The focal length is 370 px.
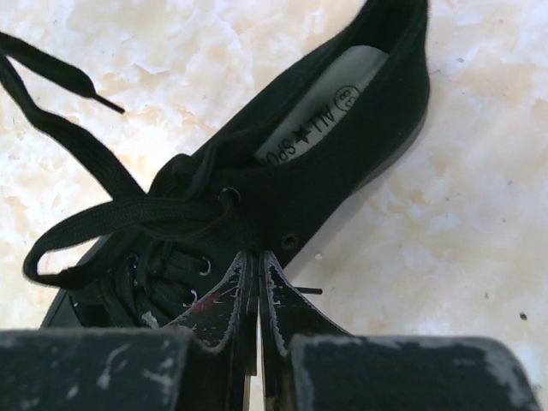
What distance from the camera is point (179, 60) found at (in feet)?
0.758

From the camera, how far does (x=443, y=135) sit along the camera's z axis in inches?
7.36

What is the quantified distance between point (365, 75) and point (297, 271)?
102 mm

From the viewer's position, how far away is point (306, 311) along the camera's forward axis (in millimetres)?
87

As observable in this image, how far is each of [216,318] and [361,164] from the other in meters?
0.096

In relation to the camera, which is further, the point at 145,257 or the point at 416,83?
the point at 145,257

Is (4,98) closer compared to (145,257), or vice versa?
(145,257)

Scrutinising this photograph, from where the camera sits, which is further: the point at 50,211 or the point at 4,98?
the point at 4,98

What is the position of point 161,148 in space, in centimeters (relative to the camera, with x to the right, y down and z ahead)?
(-6.9, -3.5, 22.7)

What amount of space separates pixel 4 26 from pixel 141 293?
0.249 meters

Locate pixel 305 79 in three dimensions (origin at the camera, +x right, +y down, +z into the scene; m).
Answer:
(0.013, -0.052, 0.154)

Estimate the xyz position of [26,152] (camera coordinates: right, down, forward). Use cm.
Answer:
(-17.3, -3.7, 25.4)

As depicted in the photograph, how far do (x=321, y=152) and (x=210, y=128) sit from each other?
99 mm

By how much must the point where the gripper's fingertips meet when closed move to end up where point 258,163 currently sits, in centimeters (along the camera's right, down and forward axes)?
(0.0, -4.0, 1.1)

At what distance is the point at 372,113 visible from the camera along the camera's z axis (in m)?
0.142

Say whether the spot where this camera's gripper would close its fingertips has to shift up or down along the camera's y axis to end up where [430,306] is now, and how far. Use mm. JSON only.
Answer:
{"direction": "down", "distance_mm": 27}

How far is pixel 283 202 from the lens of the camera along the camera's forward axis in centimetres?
14.9

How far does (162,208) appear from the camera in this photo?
0.134m

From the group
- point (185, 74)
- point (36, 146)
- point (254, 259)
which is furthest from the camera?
point (36, 146)

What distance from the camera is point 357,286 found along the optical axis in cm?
18.9

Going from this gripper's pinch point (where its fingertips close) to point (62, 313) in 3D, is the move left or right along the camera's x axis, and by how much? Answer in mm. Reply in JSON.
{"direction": "left", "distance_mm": 101}

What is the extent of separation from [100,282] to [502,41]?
0.232 m

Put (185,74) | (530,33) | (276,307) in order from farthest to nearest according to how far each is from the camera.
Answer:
(185,74) → (530,33) → (276,307)

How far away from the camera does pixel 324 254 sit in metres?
0.195

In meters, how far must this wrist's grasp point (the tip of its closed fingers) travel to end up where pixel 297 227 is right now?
0.021

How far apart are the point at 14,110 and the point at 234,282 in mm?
251

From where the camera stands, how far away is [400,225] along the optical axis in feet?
0.615
